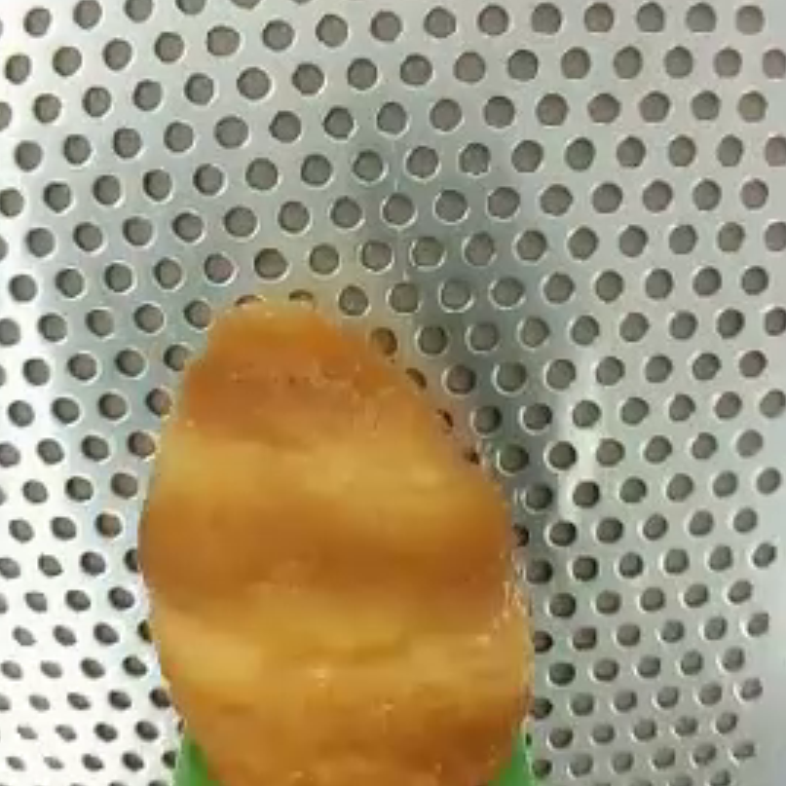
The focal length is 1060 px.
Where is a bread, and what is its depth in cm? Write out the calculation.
Position in the image: (325, 542)
Endpoints: (192, 734), (526, 673)
Apparent size = √((526 - 192)² + (734 - 673)²) = 340 px
True size ≈ 4.0 cm
Distance = focal length × true size / apparent size = 1060 × 4.0 / 340 = 12.5 cm
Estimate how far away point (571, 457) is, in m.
0.173
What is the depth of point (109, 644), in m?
0.186
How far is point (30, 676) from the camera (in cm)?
18.9
